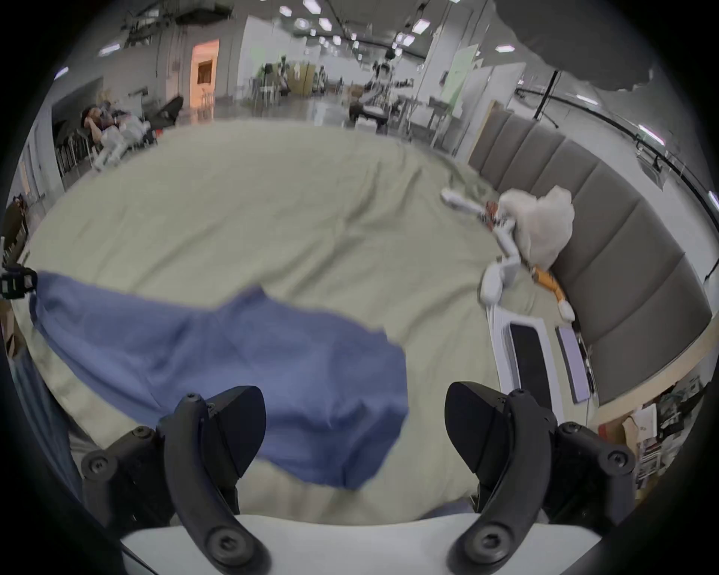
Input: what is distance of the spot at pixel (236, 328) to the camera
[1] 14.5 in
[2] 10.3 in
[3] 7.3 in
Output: [3] 7.3 in
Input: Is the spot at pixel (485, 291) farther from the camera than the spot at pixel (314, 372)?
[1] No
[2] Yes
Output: [2] Yes
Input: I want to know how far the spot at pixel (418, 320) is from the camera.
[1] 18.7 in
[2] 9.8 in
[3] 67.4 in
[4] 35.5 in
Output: [2] 9.8 in
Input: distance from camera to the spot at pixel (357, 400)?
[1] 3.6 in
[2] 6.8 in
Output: [2] 6.8 in
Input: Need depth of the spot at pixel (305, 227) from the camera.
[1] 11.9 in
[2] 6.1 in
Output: [1] 11.9 in
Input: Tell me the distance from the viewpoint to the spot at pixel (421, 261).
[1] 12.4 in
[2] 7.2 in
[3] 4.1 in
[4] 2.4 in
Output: [1] 12.4 in
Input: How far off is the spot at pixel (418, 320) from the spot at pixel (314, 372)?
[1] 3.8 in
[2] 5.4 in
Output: [2] 5.4 in
